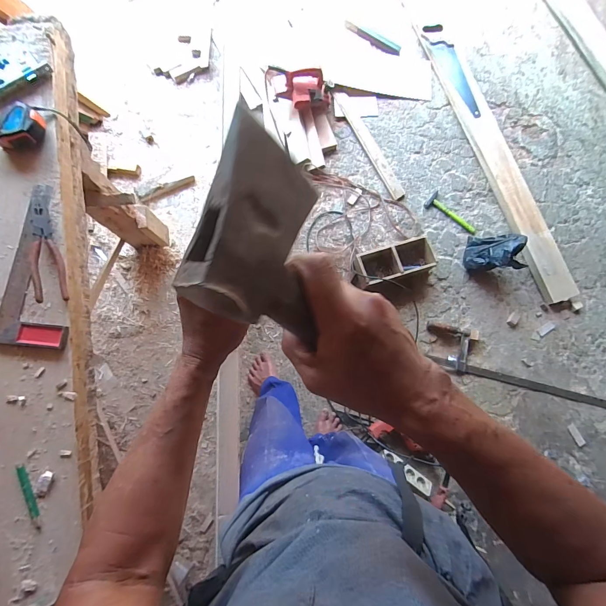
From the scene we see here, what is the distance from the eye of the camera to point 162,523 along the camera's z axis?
31.0 centimetres

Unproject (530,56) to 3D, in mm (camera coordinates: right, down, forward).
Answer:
(1050, -1141, 1557)

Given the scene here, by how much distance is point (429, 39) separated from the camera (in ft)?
4.99

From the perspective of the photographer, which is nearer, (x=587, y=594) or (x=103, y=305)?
(x=587, y=594)

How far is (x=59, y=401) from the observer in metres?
0.58

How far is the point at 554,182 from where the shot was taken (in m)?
1.44

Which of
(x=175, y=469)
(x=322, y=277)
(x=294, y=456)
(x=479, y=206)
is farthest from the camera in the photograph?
(x=479, y=206)

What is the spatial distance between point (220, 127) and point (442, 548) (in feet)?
5.42

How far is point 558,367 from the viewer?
1299mm

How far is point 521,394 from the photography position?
50.33 inches

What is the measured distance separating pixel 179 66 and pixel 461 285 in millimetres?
1539

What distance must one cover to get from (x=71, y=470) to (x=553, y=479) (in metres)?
0.67

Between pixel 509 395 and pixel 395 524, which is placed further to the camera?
pixel 509 395

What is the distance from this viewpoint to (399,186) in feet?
4.66

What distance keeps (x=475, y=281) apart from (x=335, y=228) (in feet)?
1.99

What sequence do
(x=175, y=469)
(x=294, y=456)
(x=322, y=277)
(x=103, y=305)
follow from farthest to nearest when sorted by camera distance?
(x=103, y=305) > (x=294, y=456) > (x=175, y=469) > (x=322, y=277)

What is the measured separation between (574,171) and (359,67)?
1046mm

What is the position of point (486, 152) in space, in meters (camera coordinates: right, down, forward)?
(0.781, -0.642, 1.435)

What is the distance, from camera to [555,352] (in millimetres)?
1311

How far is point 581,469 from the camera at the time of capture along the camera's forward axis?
1234mm

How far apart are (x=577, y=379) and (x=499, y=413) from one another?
347 mm

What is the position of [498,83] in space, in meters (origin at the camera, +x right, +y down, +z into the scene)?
(0.886, -0.993, 1.526)

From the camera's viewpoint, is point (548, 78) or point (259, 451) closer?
point (259, 451)
